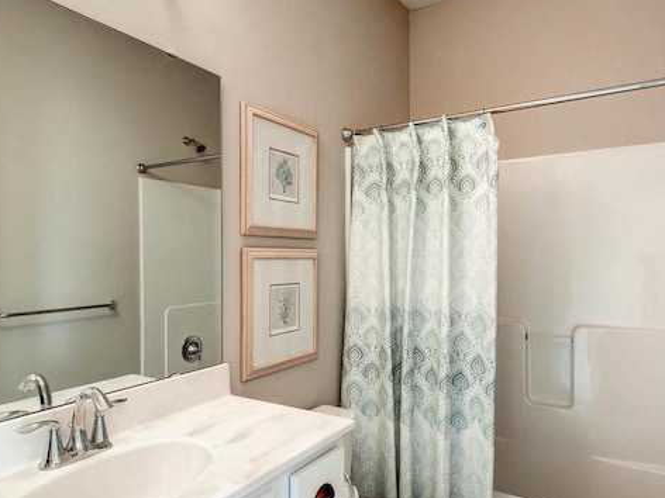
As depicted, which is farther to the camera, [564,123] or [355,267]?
[564,123]

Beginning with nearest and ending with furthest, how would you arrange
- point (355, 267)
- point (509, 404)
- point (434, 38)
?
point (355, 267) < point (509, 404) < point (434, 38)

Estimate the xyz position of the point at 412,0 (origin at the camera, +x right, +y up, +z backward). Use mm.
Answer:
(461, 1437, -2656)

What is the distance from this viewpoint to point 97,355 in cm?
114

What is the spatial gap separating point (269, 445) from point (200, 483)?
0.65 feet

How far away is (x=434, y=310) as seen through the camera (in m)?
1.72

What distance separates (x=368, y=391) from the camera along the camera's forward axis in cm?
186

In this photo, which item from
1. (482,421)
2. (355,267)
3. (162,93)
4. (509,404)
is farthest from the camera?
(509,404)

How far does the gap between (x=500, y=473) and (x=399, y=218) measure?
4.59 ft

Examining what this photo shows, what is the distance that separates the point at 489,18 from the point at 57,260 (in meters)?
2.45

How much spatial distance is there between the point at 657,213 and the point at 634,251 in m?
0.19

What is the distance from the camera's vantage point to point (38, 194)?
3.33 feet

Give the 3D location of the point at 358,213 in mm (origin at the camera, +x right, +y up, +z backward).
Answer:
(108, 149, -1920)

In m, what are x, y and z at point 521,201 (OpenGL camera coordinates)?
(0.93, 0.23, -2.27)

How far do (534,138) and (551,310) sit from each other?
885 mm

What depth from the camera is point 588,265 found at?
84.1 inches

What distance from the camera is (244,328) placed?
154cm

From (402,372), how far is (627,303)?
1.10 m

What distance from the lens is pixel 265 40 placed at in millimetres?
1640

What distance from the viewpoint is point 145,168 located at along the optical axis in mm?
1246

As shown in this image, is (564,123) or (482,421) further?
(564,123)

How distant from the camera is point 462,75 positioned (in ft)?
8.56

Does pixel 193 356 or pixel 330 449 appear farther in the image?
pixel 193 356
